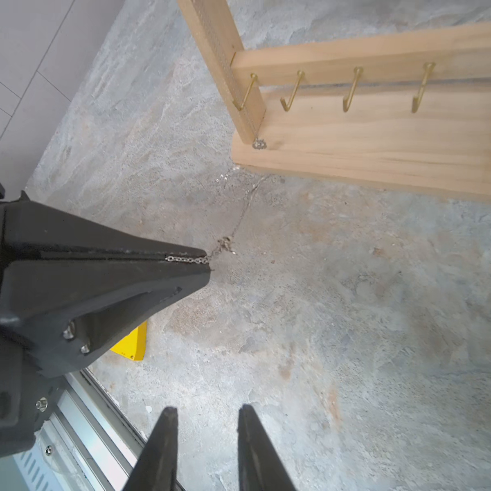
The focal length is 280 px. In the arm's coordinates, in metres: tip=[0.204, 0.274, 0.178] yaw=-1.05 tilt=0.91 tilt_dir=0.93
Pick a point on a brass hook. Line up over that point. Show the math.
Brass hook: at (429, 65)
Where the gripper would land: (299, 388)
Error right in the picture ≈ 0.114 m
Error up in the picture ≈ 0.180 m
Picture right, in the arm's axes = (cos(yaw), sin(yaw)) = (cos(-1.05), sin(-1.05)) = (0.498, -0.867)
Picture up, in the arm's axes = (-sin(yaw), cos(yaw)) = (0.867, 0.498)
Move = error right × picture right + error up × picture up = 0.114 × (0.498, -0.867) + 0.180 × (0.867, 0.498) = (0.213, -0.009) m
Target = tip + move = (0.204, 0.274) + (0.213, -0.009) = (0.417, 0.265) m
Length of the move = √(0.213² + (-0.009)²) = 0.213 m
Lined up before moving (within 0.02 m)? 0.213 ≥ 0.02, so no
